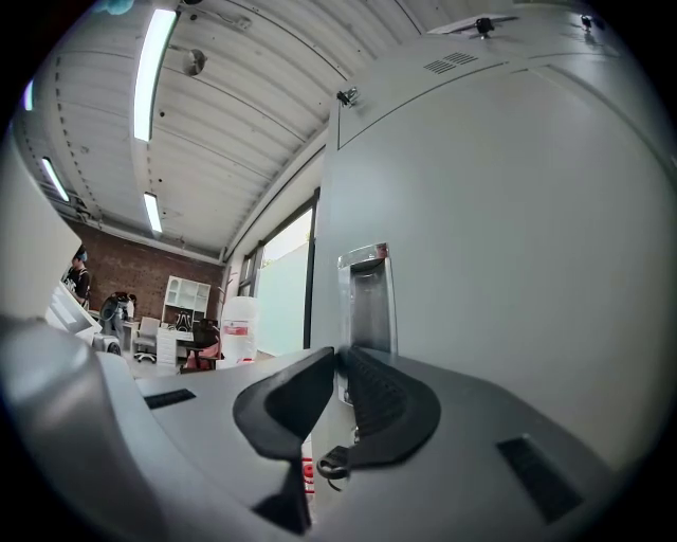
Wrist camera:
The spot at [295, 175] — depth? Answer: Maybe 159.2 centimeters.
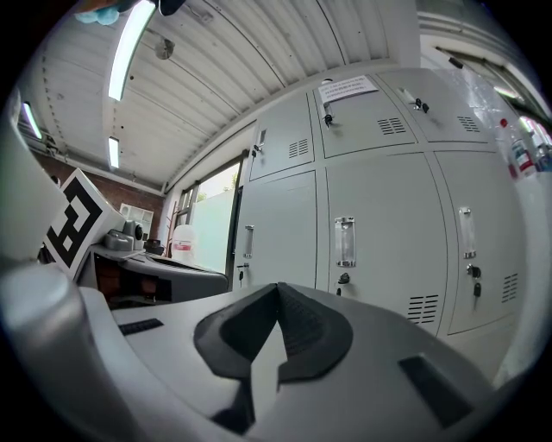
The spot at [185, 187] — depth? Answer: Maybe 308.8 centimeters.
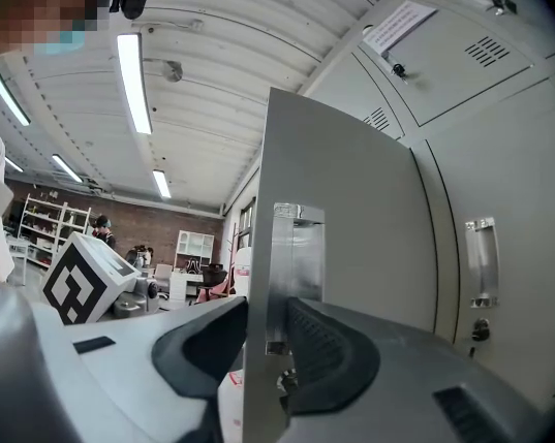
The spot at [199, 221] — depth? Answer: Maybe 428.8 centimeters.
